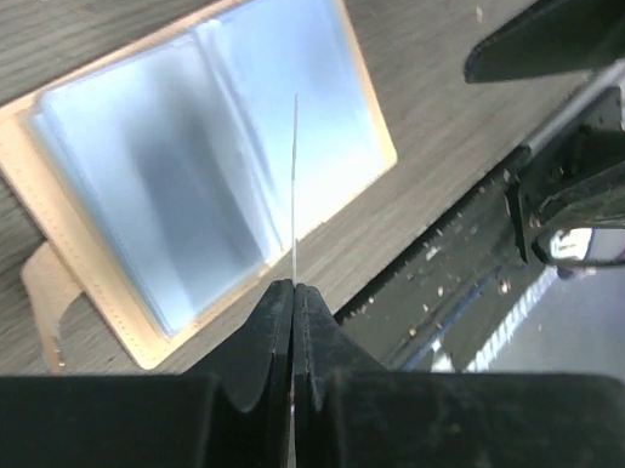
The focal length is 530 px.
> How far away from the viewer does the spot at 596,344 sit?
55.3 centimeters
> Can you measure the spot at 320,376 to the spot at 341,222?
18.1 centimeters
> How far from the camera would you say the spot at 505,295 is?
38.7 centimeters
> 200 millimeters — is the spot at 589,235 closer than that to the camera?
No
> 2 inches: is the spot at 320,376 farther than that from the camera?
Yes
